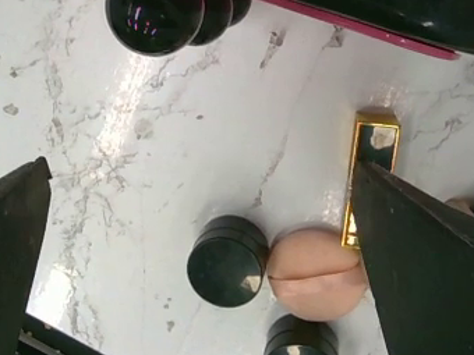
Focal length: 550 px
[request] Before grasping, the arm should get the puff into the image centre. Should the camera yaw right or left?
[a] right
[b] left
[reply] [a]
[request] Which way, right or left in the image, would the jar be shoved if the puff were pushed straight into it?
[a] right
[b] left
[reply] [b]
